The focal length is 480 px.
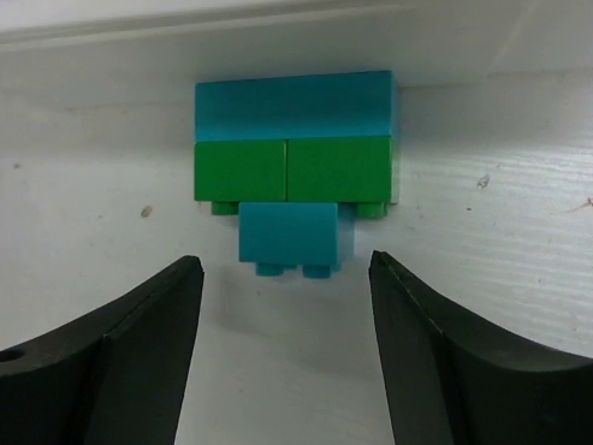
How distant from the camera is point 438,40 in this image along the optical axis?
0.11m

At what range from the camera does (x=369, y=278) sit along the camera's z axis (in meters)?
0.16

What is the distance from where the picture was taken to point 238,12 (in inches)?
3.39

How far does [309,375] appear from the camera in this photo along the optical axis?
7.00 inches

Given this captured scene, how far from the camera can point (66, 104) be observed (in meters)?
0.19

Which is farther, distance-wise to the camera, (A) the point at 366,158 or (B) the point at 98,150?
(B) the point at 98,150

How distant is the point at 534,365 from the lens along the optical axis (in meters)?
0.06

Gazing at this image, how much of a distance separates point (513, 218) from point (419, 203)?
0.03 metres

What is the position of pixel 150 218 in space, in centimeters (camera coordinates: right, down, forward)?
(-5.9, -0.2, 19.4)

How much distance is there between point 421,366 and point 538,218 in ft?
0.31

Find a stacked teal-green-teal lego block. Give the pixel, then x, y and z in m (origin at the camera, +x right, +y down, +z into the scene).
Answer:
(294, 152), at (-0.001, -0.022, 0.145)

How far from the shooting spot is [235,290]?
7.28 inches

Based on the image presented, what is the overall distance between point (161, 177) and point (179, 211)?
1.6 cm

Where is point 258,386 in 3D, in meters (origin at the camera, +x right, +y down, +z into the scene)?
(-0.015, 0.062, 0.183)

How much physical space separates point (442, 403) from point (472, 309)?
3.75 inches

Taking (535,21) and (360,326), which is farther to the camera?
(360,326)

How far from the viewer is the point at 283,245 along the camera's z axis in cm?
14.7

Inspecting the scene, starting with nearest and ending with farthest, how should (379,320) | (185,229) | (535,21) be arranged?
(535,21) < (379,320) < (185,229)
